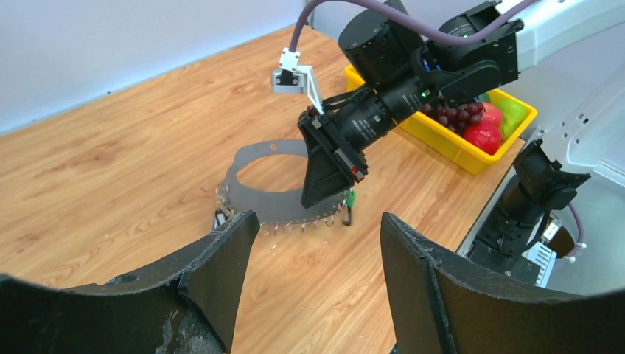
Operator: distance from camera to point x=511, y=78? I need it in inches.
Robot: 12.1 inches.
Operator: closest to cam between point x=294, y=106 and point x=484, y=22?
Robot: Point x=484, y=22.
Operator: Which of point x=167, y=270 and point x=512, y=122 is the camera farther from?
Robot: Point x=512, y=122.
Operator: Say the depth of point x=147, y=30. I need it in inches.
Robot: 26.1 inches.
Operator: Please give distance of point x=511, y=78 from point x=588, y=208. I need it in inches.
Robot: 18.5 inches.
